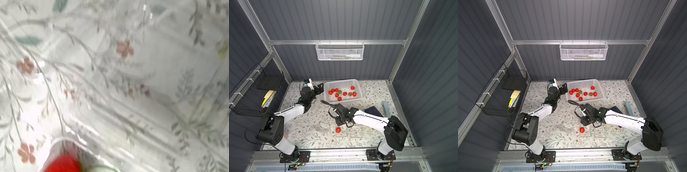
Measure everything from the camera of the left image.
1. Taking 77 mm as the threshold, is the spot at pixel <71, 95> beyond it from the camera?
Yes
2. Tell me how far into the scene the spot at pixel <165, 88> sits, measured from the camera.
181 mm
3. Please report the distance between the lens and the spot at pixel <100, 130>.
187 mm
